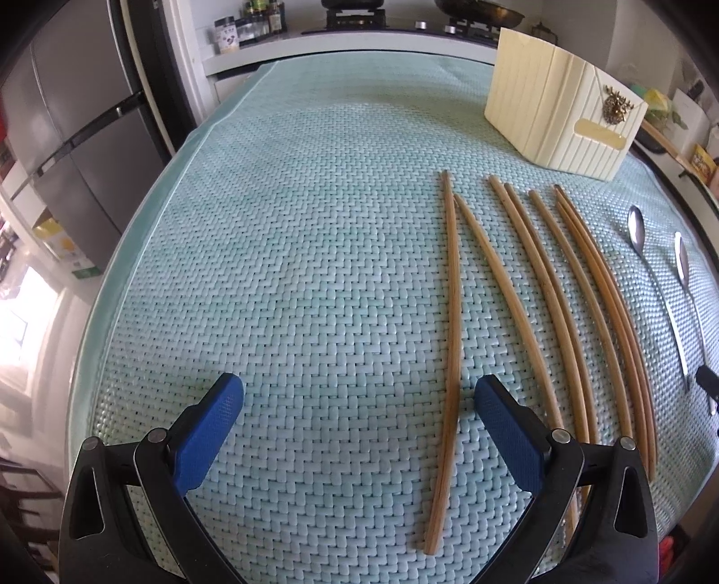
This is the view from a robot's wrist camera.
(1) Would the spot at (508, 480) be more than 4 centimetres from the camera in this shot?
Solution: yes
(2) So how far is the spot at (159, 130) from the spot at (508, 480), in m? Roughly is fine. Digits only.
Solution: 0.92
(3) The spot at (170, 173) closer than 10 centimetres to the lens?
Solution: no
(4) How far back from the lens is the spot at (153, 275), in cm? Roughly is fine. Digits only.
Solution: 15
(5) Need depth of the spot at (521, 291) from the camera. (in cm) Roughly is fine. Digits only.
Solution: 14
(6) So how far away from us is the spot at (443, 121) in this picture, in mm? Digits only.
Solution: 245
